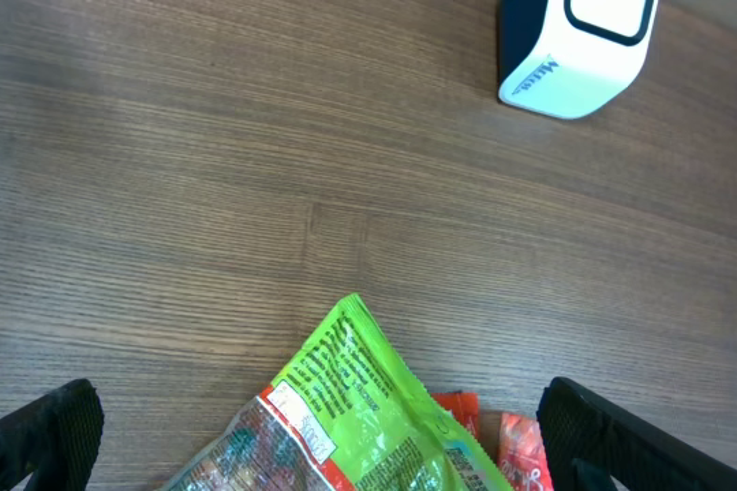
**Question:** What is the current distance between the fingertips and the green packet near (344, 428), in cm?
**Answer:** 14.4 cm

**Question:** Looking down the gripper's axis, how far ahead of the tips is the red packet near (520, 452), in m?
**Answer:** 0.104 m

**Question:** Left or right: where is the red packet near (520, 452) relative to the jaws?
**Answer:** right

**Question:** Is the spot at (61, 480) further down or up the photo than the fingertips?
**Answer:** down

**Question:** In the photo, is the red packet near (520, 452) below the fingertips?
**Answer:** yes

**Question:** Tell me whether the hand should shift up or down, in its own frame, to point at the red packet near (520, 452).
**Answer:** down

